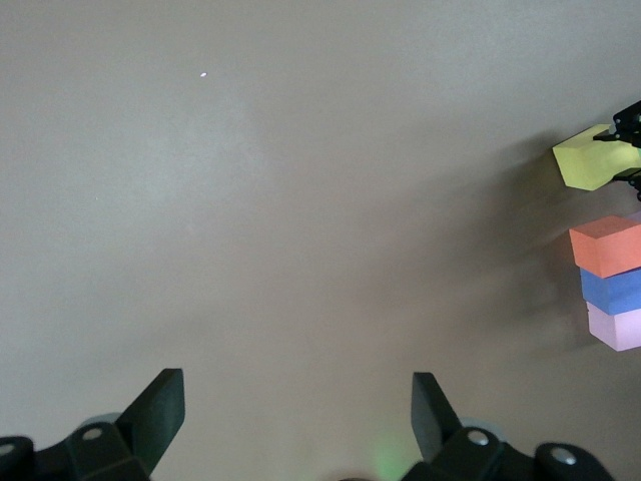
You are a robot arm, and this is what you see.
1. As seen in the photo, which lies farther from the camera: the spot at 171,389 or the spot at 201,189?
spot at 201,189
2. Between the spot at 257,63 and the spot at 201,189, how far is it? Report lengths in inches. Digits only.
7.4
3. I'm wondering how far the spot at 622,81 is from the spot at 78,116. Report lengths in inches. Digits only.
28.9
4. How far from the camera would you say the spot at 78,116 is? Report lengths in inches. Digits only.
20.8
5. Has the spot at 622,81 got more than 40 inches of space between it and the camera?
No
